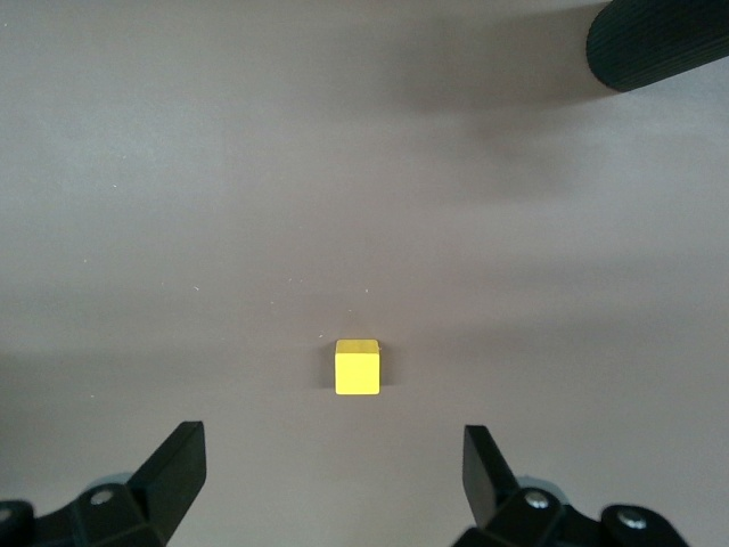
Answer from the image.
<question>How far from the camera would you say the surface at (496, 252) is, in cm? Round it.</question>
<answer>52 cm</answer>
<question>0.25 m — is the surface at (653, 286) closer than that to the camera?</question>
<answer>No</answer>
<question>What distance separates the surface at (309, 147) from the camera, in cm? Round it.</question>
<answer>49 cm</answer>
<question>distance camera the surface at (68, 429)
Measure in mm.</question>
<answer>550 mm</answer>
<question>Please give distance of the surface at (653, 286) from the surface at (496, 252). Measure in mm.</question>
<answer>201 mm</answer>
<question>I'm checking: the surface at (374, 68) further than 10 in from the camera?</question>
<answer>Yes</answer>
